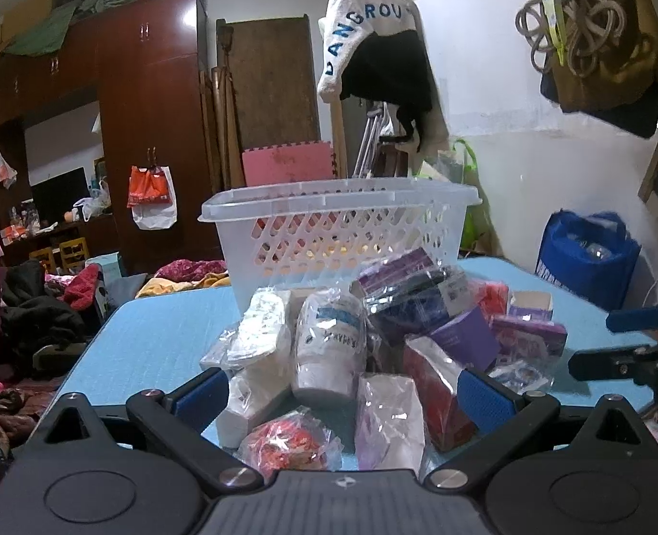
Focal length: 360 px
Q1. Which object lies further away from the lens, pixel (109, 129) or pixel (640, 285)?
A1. For pixel (109, 129) versus pixel (640, 285), the deeper object is pixel (109, 129).

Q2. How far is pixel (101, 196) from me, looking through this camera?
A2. From where the picture was taken, pixel (101, 196) is about 231.7 centimetres away.

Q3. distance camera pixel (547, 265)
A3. In this image, the depth of pixel (547, 265) is roughly 73.3 centimetres.

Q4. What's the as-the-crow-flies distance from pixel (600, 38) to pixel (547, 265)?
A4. Pixel (547, 265) lies at a distance from pixel (600, 38) of about 53.5 centimetres.

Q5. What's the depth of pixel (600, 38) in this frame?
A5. From the viewpoint of this photo, pixel (600, 38) is 34.9 centimetres away.

